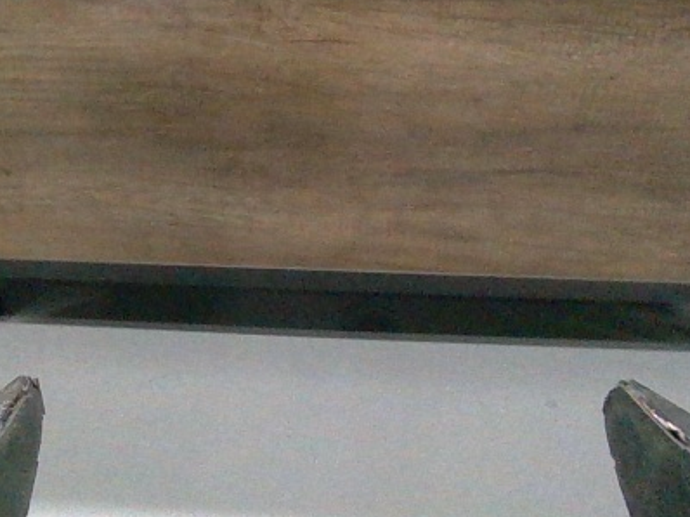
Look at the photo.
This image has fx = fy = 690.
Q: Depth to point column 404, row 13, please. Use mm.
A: 700 millimetres
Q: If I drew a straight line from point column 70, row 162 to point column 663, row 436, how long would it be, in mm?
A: 782 millimetres
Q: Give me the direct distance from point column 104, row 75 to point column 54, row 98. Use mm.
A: 67 millimetres
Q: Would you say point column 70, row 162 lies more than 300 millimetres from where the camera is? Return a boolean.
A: true
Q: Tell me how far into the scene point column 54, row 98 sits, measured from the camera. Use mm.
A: 729 millimetres
